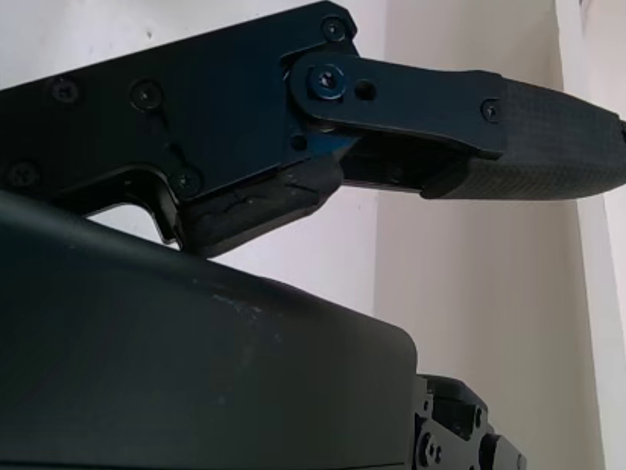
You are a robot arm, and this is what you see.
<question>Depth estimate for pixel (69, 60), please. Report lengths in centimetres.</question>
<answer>Pixel (69, 60) sits about 22.7 cm away.</answer>
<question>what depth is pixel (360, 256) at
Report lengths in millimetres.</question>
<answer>About 686 mm.</answer>
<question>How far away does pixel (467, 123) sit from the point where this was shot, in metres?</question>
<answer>Its depth is about 0.093 m.</answer>
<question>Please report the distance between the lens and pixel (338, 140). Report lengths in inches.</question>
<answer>Its depth is about 3.5 in.</answer>
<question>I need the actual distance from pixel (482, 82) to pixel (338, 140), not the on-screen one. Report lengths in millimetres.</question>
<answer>approx 27 mm</answer>
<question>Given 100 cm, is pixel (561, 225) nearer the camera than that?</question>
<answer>Yes.</answer>
